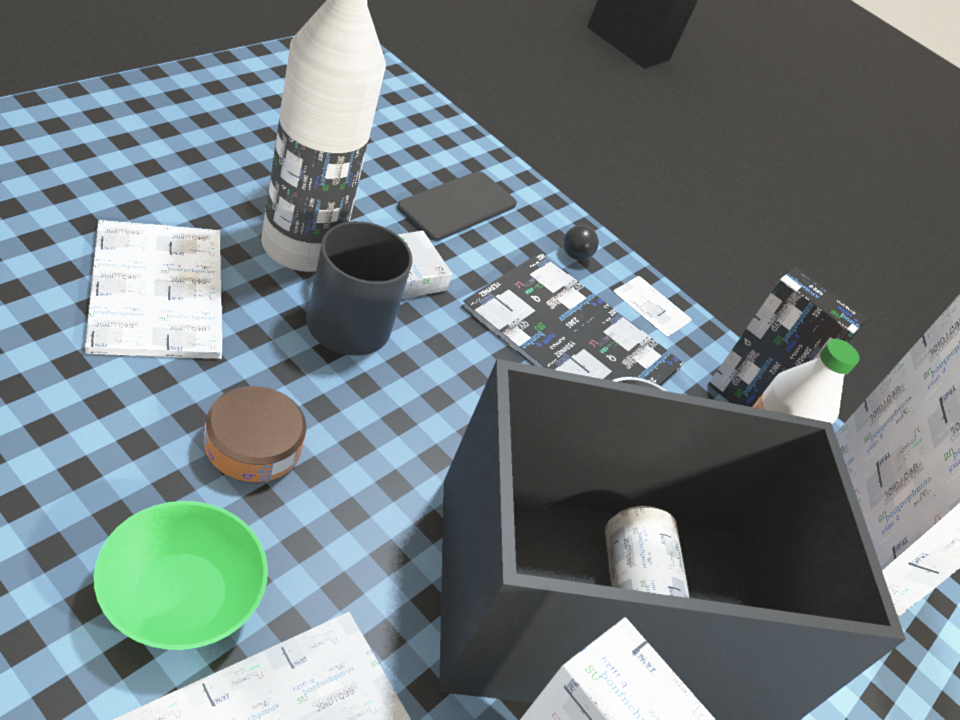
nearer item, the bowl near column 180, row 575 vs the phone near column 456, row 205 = The bowl.
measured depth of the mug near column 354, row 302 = 88.1 centimetres.
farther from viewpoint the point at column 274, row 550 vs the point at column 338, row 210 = The point at column 338, row 210.
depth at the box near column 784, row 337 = 96.3 centimetres.
